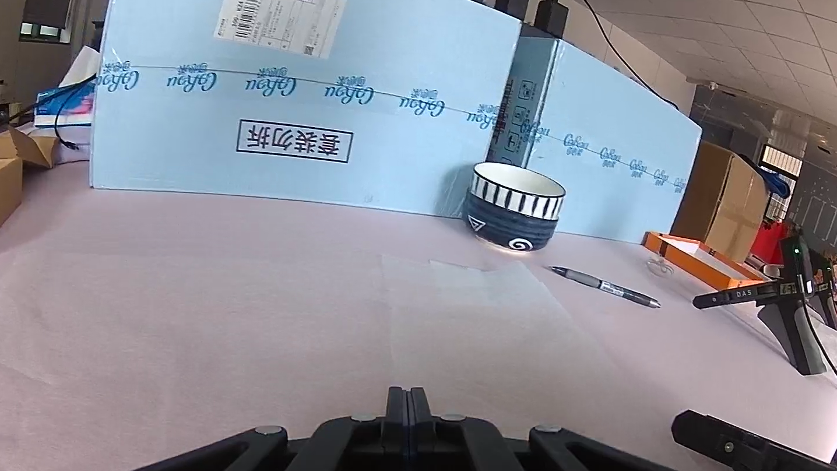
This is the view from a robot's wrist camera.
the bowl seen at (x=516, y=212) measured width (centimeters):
10.8
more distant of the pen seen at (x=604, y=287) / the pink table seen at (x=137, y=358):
pen
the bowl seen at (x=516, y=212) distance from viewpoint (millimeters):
447
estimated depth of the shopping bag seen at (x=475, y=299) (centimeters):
34.6
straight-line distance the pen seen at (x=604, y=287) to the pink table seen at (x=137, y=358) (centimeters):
43.9
